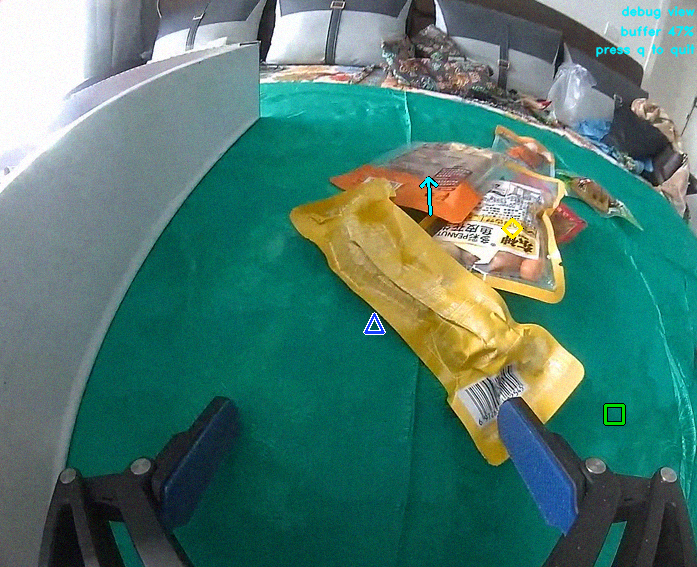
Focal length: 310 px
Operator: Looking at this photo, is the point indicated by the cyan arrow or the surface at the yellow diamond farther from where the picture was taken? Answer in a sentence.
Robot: Depth comparison of the point indicated by the cyan arrow and the surface at the yellow diamond: the farther is the point indicated by the cyan arrow.
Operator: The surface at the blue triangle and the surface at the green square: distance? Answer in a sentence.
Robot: The Euclidean distance from the surface at the blue triangle to the surface at the green square measures 0.141 m.
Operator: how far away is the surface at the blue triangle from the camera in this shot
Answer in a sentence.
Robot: Relative to the camera, the surface at the blue triangle sits at a depth of 0.138 m.
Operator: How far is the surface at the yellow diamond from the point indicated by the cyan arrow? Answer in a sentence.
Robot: The 3D distance between the surface at the yellow diamond and the point indicated by the cyan arrow comes to 0.072 m.
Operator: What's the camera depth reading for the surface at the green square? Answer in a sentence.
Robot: The surface at the green square sits 0.105 m from the camera.
